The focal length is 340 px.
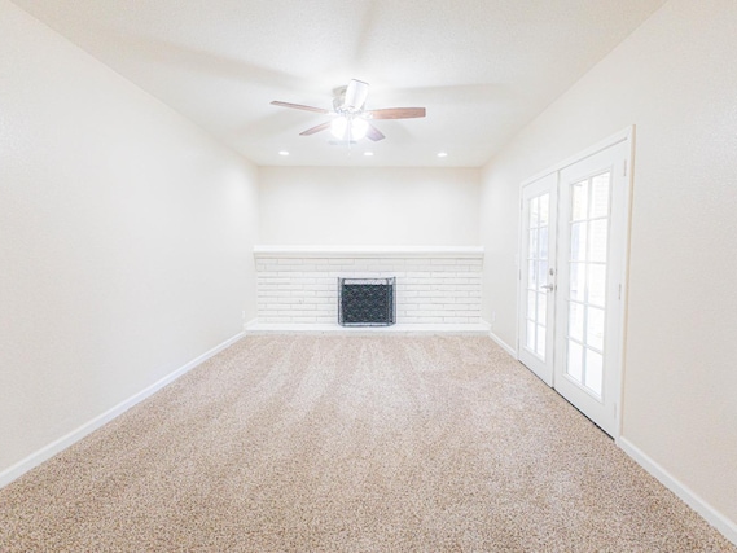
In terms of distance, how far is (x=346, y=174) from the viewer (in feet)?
17.1

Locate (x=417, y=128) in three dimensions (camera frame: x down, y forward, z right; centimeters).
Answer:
(-153, 350, 52)

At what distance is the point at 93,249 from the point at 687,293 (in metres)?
3.42

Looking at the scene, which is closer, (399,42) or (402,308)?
(399,42)

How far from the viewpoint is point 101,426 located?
2357 mm

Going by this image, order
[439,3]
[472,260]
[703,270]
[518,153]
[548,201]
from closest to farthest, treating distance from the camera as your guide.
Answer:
1. [703,270]
2. [439,3]
3. [548,201]
4. [518,153]
5. [472,260]

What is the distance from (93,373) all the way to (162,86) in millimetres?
2158

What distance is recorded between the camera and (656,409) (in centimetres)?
172

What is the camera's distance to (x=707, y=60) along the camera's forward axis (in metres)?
1.44

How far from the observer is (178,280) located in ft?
10.7

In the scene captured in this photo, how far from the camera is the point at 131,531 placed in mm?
1464

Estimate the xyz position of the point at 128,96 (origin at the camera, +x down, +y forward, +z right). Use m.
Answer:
(-1.35, 2.63, -1.79)

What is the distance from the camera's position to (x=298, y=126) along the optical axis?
11.4 ft

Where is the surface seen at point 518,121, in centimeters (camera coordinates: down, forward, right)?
(-152, 326, 148)

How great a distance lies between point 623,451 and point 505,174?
3.10 m

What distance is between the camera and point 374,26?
1.92 meters

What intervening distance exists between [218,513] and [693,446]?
7.17 feet

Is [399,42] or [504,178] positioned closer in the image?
[399,42]

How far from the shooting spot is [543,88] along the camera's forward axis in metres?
2.57

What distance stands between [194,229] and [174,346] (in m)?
1.17

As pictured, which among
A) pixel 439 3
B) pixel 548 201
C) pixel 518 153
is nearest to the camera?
pixel 439 3

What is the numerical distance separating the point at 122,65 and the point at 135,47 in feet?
1.04

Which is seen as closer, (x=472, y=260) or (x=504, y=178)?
(x=504, y=178)
